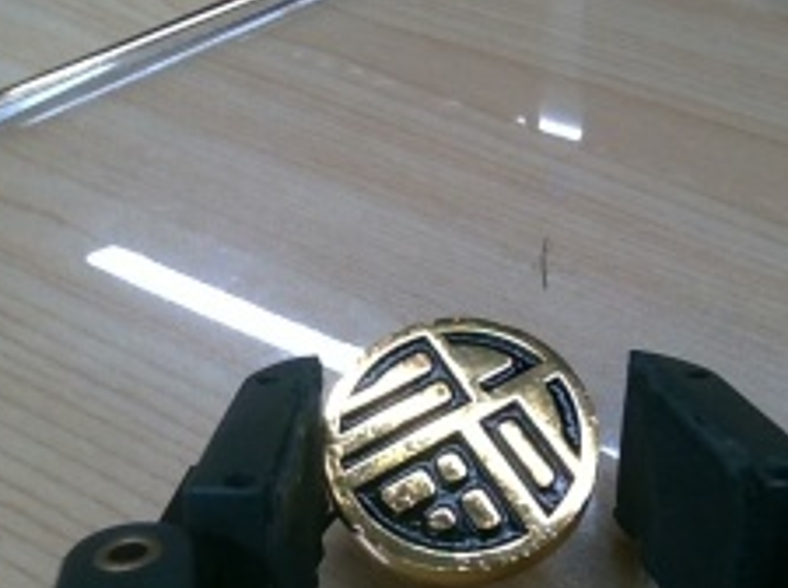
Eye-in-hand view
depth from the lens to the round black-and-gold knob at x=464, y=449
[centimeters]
8.2 cm.
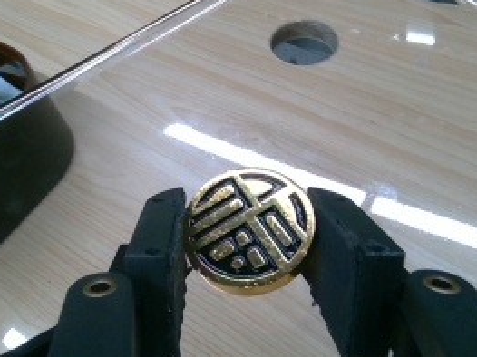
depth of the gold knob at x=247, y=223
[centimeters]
9.3 cm.
